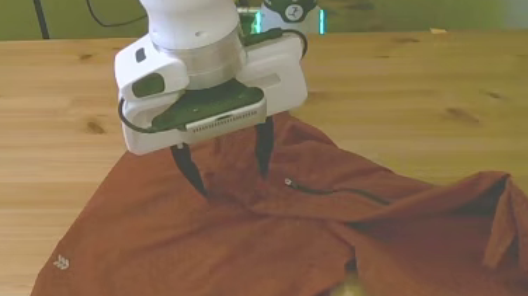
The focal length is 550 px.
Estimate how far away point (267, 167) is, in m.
0.641
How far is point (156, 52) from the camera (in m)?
0.520
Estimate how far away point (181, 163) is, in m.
0.608
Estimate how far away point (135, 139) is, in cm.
56.6
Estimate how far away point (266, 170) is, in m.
0.643
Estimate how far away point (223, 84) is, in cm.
54.0
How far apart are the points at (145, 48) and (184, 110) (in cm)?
7.5
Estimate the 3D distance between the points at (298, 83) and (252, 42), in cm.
6.9
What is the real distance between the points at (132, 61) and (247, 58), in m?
0.114
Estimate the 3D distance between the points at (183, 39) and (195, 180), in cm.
20.4
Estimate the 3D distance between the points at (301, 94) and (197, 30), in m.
0.157
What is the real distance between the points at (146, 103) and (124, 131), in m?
0.043
